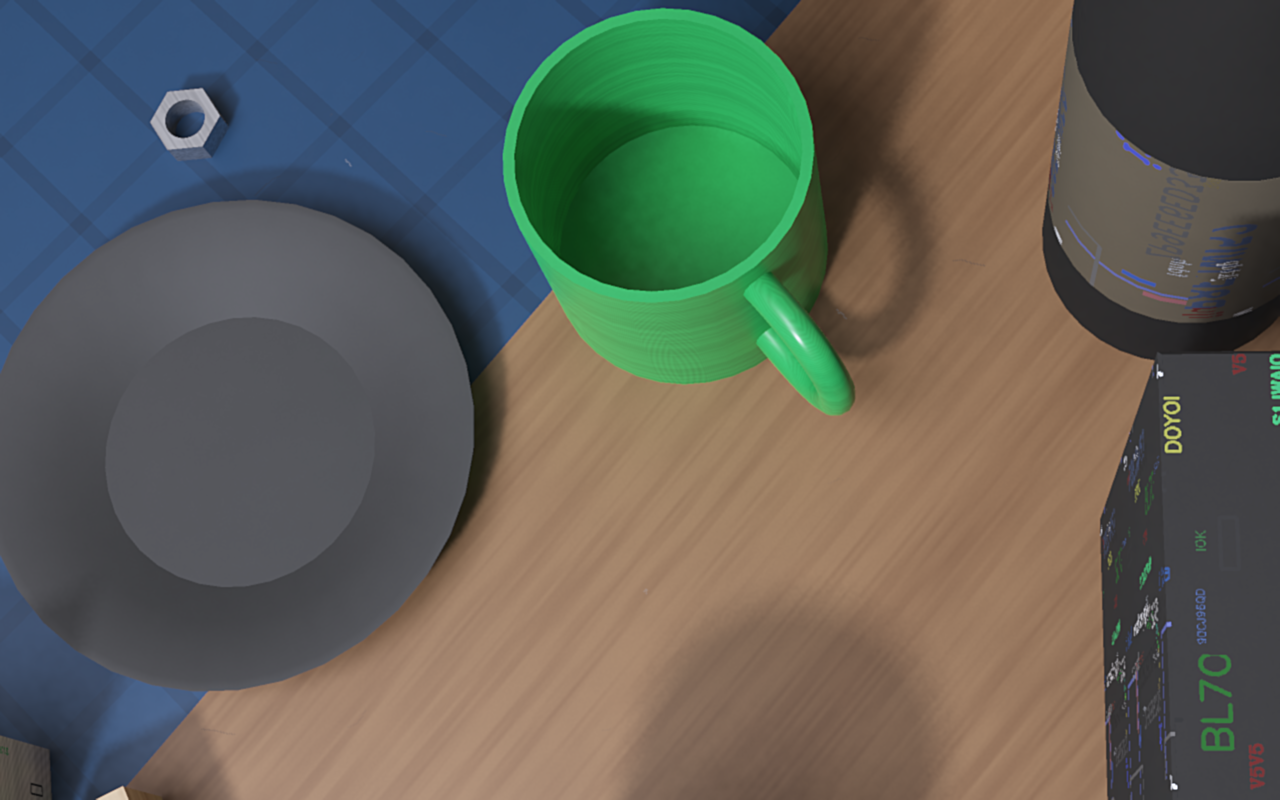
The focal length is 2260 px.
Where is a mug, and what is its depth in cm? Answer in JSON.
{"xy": [677, 202], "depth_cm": 67.9}
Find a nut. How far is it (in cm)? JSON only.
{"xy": [181, 108], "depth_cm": 70.7}
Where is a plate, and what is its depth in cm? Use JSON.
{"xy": [230, 445], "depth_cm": 67.7}
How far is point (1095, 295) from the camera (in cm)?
62.4
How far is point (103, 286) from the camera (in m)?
0.683
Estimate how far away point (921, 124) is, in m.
0.679
